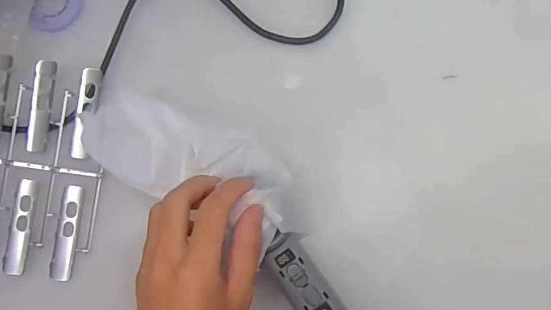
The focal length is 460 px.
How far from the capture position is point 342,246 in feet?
1.165

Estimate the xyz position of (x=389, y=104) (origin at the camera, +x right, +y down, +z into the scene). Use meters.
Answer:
(0.088, -0.039, 0.389)

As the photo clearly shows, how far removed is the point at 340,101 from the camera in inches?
15.22

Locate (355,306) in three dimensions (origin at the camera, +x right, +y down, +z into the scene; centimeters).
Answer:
(5.6, 11.1, 34.6)

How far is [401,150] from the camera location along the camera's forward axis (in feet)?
1.245

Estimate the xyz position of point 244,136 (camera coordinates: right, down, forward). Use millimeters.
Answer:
(-24, -14, 340)

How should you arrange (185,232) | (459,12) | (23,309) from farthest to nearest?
(459,12)
(23,309)
(185,232)

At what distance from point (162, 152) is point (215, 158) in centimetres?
3.9

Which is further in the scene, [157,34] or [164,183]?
[157,34]

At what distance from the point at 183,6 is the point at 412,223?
0.846ft

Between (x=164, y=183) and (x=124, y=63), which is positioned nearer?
(x=164, y=183)

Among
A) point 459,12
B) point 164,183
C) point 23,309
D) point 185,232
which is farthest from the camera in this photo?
point 459,12

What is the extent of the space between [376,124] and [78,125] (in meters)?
0.242

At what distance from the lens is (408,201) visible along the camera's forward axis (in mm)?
370

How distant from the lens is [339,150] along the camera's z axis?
14.75 inches

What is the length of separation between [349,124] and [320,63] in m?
0.058

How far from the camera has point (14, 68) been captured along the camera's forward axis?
36.1 cm

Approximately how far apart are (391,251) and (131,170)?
202 mm

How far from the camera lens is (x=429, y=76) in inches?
15.50

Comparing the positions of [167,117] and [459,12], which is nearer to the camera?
[167,117]

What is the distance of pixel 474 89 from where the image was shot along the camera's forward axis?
38.9 cm

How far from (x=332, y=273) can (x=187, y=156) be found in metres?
0.137

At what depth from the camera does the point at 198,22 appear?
39.9cm
